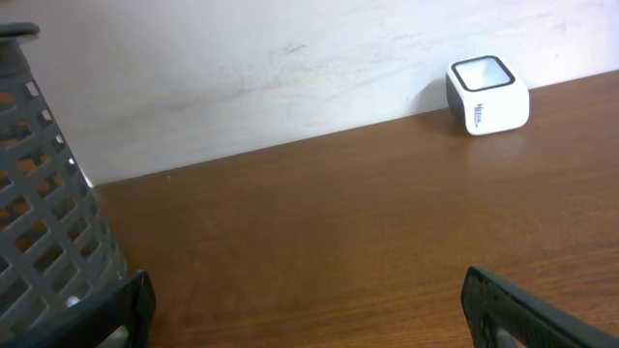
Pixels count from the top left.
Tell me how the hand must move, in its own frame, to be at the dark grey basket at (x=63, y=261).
left 21.0 centimeters, then down 11.0 centimeters, then forward 13.3 centimeters
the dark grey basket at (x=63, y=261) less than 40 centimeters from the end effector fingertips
yes
